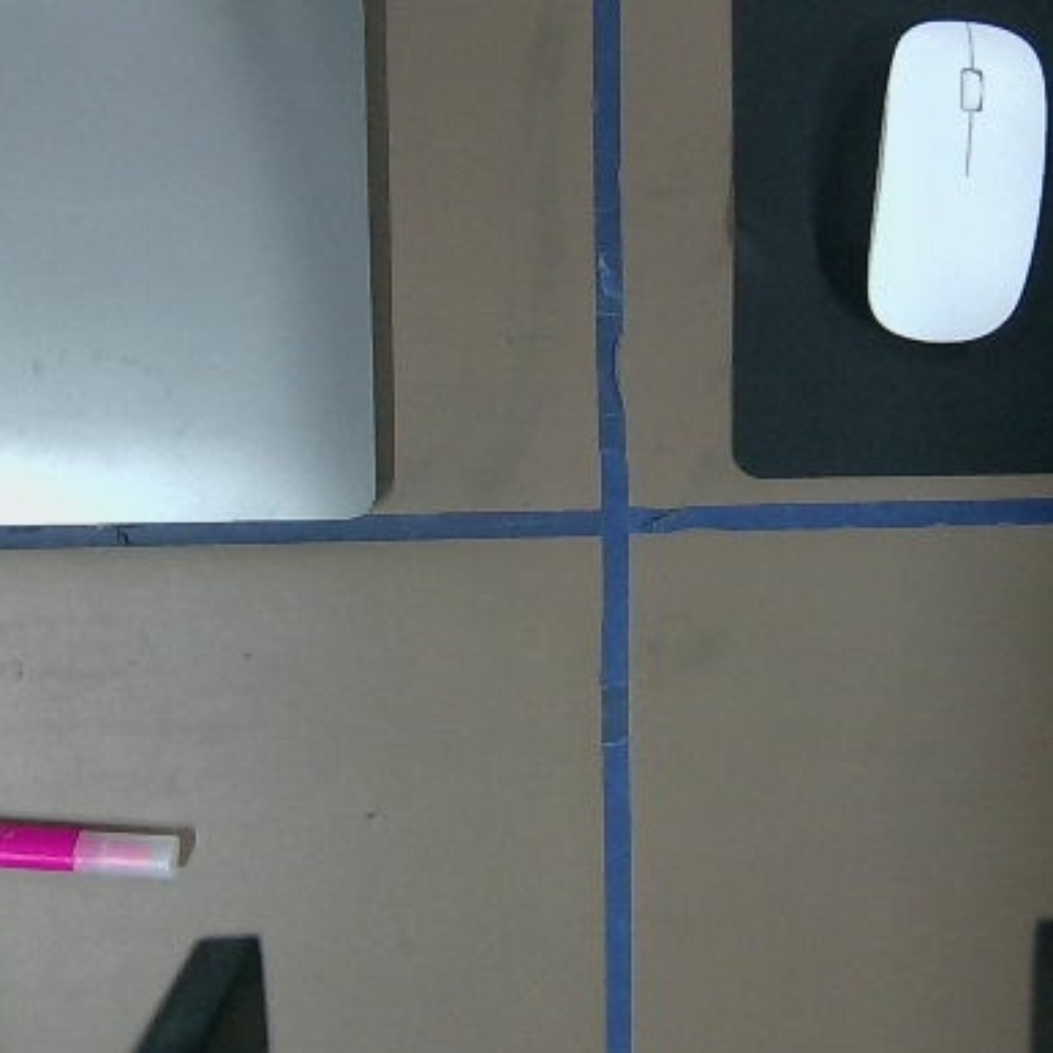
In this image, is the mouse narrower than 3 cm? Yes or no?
no
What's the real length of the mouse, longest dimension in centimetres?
approximately 11.2 cm
